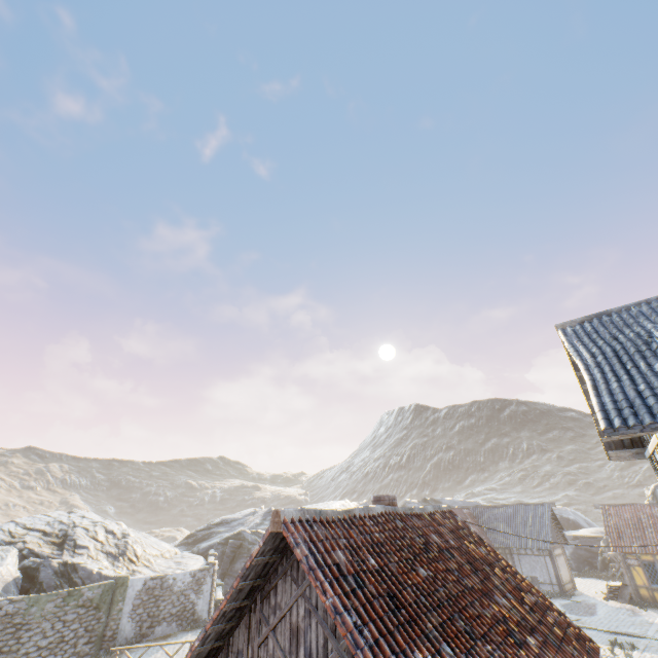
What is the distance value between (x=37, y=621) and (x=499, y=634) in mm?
20890

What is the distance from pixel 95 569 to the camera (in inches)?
774

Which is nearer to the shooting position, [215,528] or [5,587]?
[5,587]

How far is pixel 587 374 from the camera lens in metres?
6.57

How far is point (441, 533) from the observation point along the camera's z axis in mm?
8711

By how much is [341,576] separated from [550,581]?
99.4 feet

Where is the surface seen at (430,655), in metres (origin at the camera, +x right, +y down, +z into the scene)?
(1.42, 4.57, 4.61)

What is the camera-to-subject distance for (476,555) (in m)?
8.56

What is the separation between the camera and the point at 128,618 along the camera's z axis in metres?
18.0

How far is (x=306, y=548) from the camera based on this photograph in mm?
5148

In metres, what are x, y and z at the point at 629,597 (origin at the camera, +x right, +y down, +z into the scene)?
(20.54, 18.36, 22.47)

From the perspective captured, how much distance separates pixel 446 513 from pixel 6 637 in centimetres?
2006

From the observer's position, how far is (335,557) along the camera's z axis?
526cm

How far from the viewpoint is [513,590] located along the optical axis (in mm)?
7977

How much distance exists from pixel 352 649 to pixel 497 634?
12.0ft

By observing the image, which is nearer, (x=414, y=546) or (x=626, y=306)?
(x=414, y=546)

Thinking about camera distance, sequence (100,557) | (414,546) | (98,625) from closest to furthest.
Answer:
(414,546) < (98,625) < (100,557)

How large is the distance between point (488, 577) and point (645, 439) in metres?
5.21

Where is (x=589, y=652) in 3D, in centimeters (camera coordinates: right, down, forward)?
(576, 714, 727)

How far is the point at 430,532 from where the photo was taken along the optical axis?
8250 mm

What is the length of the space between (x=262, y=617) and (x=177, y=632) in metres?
20.4

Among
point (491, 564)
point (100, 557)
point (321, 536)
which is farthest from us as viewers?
point (100, 557)

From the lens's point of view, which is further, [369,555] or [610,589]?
[610,589]
